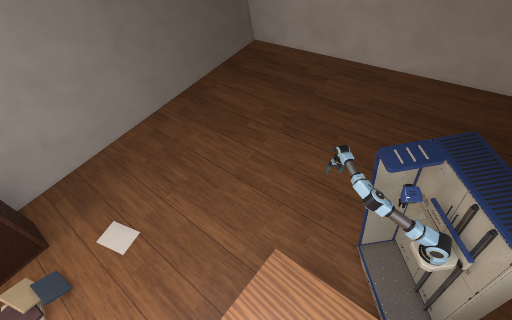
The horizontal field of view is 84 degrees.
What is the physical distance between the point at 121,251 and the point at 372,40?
4.650 meters

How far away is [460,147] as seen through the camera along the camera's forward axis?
164.2 cm

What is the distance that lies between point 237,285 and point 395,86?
364.1 centimetres

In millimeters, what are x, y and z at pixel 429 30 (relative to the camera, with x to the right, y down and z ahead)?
(2381, -1777, 3939)

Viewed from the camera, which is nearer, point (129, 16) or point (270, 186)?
point (270, 186)

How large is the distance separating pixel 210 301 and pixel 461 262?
6.877 feet

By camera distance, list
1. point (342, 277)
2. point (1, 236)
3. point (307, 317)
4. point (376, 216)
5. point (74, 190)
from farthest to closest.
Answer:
point (74, 190)
point (1, 236)
point (342, 277)
point (376, 216)
point (307, 317)

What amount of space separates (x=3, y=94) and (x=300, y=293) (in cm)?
394.0

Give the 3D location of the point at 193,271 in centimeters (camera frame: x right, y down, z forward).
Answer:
(-64.4, 114.9, 295.8)

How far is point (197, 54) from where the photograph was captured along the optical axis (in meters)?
5.236

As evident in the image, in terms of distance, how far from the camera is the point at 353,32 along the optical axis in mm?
4665

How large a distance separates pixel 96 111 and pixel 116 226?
1.836m

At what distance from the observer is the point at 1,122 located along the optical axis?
346.0cm

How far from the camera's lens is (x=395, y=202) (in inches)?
85.91

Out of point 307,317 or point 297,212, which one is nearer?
point 307,317

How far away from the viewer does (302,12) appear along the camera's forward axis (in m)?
5.031

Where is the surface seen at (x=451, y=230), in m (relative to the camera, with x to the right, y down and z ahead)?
(1.093, 0.394, 1.605)

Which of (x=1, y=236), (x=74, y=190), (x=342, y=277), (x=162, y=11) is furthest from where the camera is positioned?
(x=162, y=11)

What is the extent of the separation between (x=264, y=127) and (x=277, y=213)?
1489 mm

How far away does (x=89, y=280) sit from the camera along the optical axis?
3.091m

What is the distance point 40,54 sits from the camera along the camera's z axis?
3.489 meters

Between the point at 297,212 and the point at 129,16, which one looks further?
the point at 129,16

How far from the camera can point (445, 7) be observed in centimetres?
365.2
